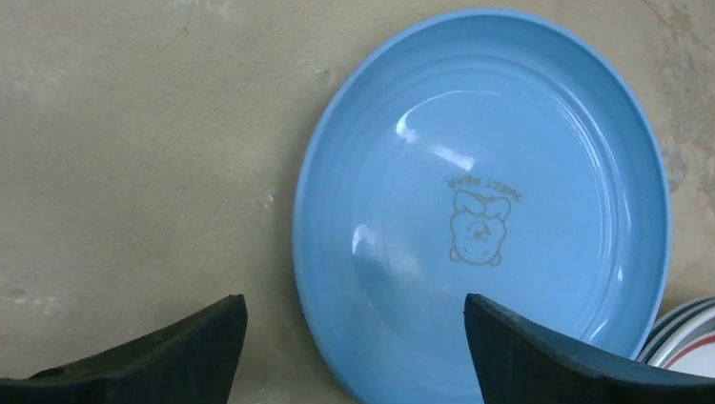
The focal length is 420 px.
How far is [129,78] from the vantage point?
0.165m

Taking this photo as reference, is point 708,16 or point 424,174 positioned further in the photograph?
point 708,16

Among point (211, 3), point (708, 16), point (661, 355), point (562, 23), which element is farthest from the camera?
point (708, 16)

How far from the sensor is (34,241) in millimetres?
155

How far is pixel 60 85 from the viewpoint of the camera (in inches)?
6.20

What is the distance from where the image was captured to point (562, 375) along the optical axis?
0.077 m

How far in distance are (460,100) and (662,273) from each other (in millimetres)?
139

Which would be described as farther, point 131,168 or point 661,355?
point 661,355

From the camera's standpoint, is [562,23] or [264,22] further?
[562,23]

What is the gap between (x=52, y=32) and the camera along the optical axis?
15.7 centimetres

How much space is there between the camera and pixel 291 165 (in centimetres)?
18.4

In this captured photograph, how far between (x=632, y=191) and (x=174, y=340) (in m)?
0.232

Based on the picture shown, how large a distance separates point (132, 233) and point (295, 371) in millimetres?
91

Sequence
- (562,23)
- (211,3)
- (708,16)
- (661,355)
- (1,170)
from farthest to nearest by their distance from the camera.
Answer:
(708,16), (562,23), (661,355), (211,3), (1,170)

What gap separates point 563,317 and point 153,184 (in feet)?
0.706

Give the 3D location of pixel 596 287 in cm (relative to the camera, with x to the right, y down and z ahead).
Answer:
(13.1, 4.7, 22.6)

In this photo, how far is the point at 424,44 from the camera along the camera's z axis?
0.178 meters

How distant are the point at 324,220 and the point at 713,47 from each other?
11.26 inches

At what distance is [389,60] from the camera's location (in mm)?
172

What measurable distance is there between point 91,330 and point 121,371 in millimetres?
108

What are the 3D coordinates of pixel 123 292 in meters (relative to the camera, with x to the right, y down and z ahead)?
(-0.093, 0.036, 0.164)

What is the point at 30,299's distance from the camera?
154mm

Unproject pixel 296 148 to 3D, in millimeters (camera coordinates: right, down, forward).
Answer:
(-27, -24, 185)
